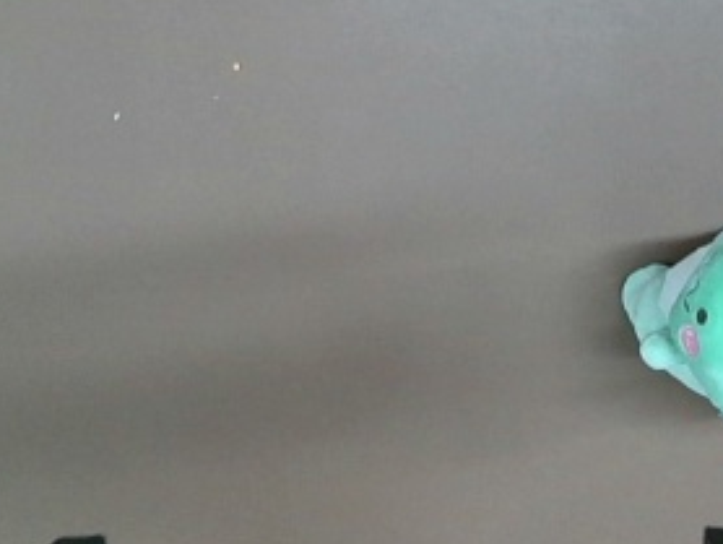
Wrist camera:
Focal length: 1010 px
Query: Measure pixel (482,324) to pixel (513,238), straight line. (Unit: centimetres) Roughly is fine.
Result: The distance is about 6 centimetres.
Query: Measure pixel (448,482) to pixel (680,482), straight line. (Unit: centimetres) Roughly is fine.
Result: The distance is about 15 centimetres.
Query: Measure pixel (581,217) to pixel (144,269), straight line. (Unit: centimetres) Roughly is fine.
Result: The distance is about 28 centimetres.
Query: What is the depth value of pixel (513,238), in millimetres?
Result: That's 635 millimetres.
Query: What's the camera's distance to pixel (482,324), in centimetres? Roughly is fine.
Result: 65 centimetres.
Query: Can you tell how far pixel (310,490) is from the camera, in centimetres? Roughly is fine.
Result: About 68 centimetres.
